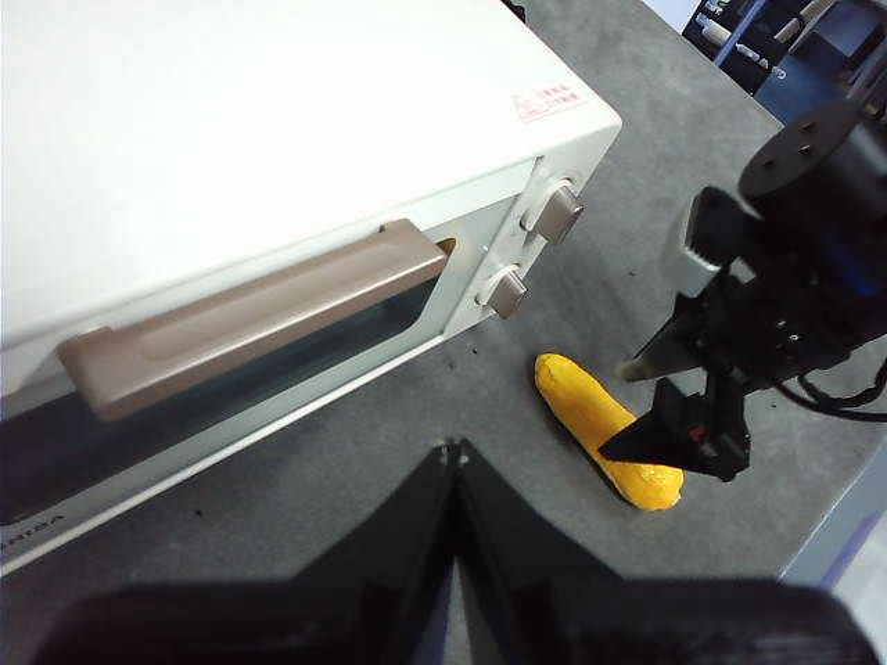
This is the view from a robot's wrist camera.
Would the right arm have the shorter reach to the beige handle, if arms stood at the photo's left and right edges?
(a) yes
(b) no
b
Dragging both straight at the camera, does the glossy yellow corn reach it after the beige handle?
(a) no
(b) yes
b
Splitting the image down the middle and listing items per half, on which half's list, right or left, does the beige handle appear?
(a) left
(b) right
a
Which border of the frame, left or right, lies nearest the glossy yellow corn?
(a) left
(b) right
b
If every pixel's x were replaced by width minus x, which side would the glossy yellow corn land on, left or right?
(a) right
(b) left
b
